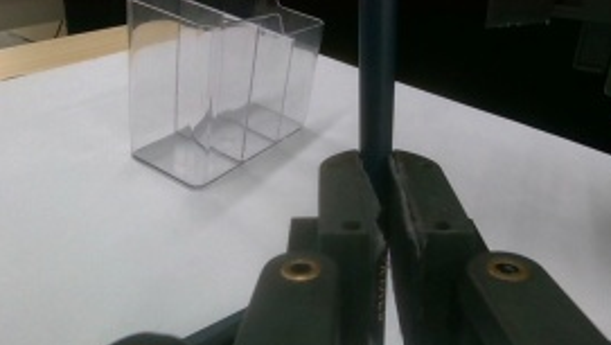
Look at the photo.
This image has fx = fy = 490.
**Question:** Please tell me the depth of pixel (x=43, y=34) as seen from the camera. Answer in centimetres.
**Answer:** 162 cm.

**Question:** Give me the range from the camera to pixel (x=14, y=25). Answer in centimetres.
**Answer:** 153 cm.

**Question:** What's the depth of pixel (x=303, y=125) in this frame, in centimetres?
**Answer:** 38 cm.

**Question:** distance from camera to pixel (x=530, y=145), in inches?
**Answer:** 17 in.

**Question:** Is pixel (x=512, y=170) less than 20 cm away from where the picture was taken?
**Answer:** No.

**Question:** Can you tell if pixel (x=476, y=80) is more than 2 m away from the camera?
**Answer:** No.

